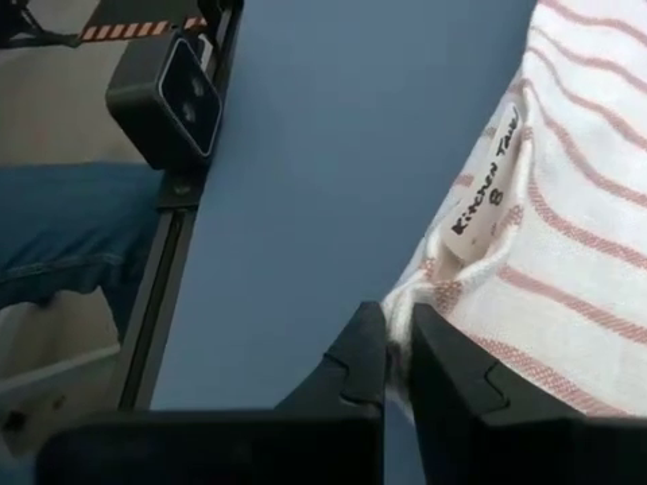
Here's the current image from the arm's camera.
camera depth of the small black box ... 201 millimeters
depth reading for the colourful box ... no colourful box visible
depth reading for the point at <237, 143> ... 234 millimeters
camera-to-point at <178, 59> distance ... 205 millimeters
